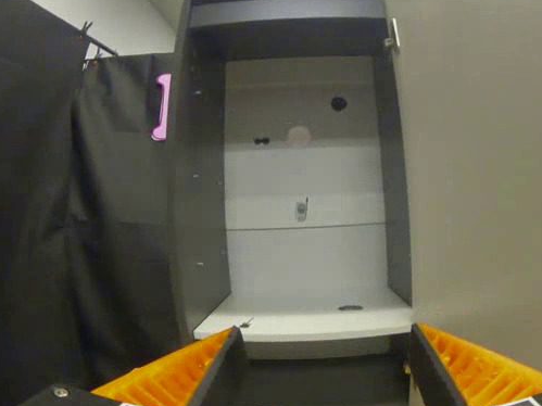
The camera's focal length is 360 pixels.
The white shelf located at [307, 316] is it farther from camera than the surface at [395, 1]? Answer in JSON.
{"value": true}
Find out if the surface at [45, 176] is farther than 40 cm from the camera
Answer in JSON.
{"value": true}
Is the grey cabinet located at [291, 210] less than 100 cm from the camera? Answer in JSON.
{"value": true}
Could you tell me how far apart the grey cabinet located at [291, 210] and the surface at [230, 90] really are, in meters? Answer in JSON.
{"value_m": 0.345}
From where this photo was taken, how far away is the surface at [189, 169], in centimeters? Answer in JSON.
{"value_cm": 53.4}
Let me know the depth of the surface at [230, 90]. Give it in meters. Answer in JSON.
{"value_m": 0.784}
